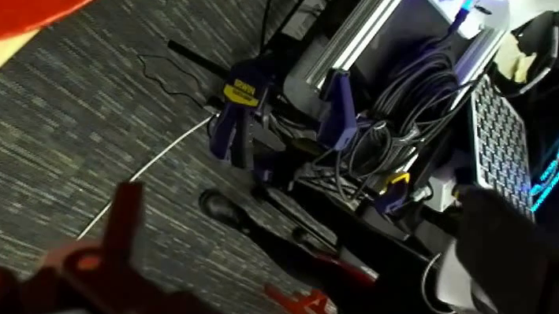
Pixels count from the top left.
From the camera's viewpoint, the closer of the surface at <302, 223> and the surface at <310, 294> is the surface at <302, 223>.
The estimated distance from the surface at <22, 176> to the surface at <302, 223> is 112 centimeters.
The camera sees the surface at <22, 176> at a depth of 150 centimeters.
